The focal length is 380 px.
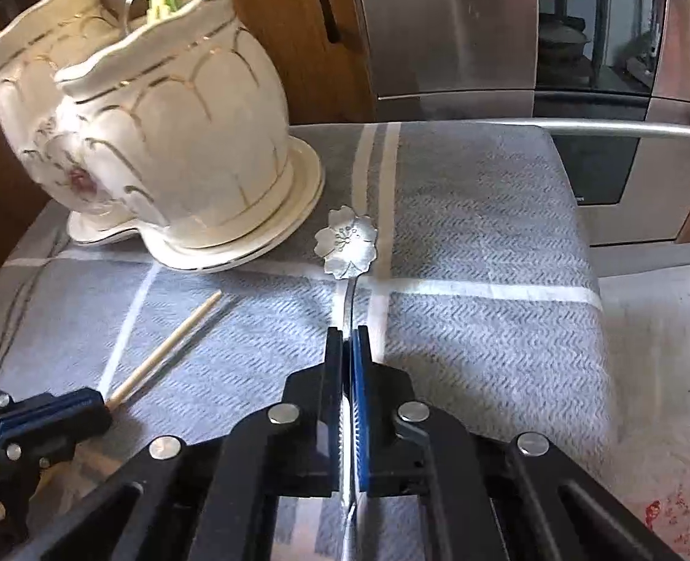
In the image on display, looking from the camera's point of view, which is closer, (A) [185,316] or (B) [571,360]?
(B) [571,360]

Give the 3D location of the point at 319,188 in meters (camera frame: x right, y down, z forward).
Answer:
(-0.012, -0.043, 0.172)

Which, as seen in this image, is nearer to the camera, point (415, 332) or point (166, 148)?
point (166, 148)

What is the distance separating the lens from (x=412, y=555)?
95mm

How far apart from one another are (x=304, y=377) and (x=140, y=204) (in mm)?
94

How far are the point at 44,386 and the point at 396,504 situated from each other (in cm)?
19.1

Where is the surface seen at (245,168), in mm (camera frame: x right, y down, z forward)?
(-38, -43, 138)

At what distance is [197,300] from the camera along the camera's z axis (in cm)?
17.5

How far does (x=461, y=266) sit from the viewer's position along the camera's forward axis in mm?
158

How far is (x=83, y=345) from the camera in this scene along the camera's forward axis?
171mm

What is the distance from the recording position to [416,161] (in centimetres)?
19.8

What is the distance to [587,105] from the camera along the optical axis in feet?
1.263

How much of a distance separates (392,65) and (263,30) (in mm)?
155

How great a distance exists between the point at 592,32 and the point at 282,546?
53.0 centimetres

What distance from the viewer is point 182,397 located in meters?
0.145

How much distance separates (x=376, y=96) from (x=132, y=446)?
0.428 metres

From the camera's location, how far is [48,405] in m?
0.114

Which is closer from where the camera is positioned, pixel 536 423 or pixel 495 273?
pixel 536 423

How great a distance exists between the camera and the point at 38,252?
234mm

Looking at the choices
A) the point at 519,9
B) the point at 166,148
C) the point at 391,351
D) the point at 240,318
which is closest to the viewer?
the point at 166,148

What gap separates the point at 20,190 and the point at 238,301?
470mm

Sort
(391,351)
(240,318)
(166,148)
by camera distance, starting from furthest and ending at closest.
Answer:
(240,318)
(391,351)
(166,148)

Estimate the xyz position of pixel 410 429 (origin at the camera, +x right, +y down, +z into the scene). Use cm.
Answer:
(1.4, 3.2, 7.5)
